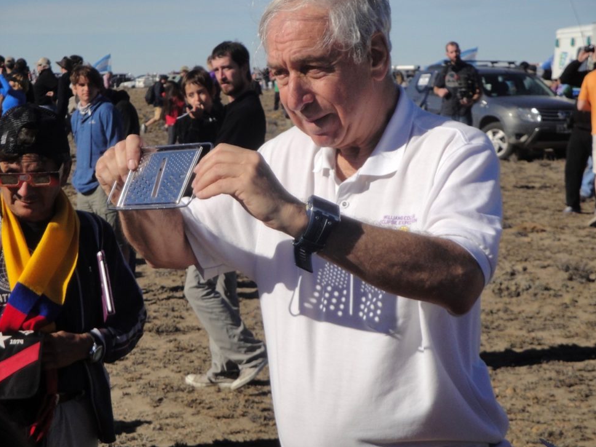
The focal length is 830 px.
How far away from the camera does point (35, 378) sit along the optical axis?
2.58 meters

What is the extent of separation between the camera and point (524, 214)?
11.3m

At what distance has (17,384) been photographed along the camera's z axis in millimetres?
2578

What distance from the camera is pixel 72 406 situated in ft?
9.13

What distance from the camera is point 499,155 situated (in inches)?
595

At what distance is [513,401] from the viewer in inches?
209

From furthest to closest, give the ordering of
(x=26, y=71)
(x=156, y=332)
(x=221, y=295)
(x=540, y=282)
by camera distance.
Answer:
(x=26, y=71)
(x=540, y=282)
(x=156, y=332)
(x=221, y=295)

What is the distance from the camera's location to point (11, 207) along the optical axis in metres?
2.84

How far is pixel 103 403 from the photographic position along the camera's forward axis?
112 inches

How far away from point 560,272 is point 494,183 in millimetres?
6814

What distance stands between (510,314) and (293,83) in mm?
5531

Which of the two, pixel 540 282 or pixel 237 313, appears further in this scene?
pixel 540 282

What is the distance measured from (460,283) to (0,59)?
669 inches

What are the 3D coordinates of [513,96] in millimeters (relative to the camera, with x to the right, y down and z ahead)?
(4031, -2366, 15456)

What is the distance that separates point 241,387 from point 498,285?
3.34 meters

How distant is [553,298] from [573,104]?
8639mm

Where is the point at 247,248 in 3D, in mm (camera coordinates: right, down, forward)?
(-136, 66, 2232)

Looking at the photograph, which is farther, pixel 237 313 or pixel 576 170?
pixel 576 170

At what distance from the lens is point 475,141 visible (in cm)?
195

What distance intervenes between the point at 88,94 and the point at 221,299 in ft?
7.97

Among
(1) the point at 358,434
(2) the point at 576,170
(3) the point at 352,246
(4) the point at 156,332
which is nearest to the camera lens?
(3) the point at 352,246

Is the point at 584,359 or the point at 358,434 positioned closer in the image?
the point at 358,434

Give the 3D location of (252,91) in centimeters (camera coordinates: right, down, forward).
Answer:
(-30, -88, 548)
